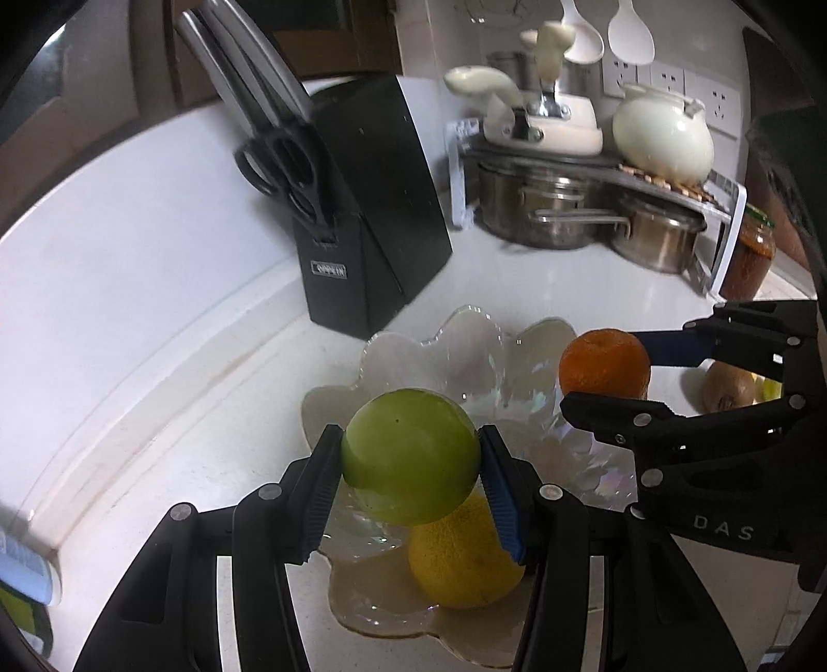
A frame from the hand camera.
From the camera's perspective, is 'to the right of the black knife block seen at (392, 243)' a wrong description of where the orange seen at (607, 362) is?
No.

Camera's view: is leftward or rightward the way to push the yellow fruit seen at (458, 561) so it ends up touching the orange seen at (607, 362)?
Rightward.

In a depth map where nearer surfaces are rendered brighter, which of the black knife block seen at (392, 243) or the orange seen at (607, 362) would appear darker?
The black knife block.

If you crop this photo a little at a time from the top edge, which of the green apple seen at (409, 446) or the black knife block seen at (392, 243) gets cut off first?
The black knife block.

